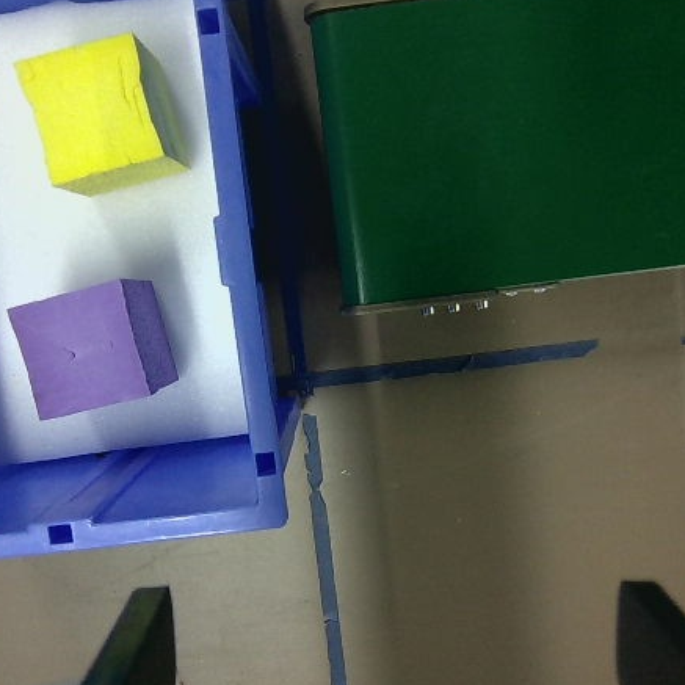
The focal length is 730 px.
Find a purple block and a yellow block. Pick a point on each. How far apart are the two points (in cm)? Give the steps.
Purple block: pixel (94, 344), depth ≈ 36.3 cm
Yellow block: pixel (97, 97), depth ≈ 35.2 cm
Difference in the image plane ≈ 12.0 cm
Depth difference = 36.3 - 35.2 = 1.1 cm
Distance = sqrt(difference in the image plane^2 + depth difference^2) = sqrt(12.0^2 + 1.1^2) = 12.1 cm
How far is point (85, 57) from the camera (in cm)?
35.0
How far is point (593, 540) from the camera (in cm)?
46.4
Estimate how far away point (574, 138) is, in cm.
36.9
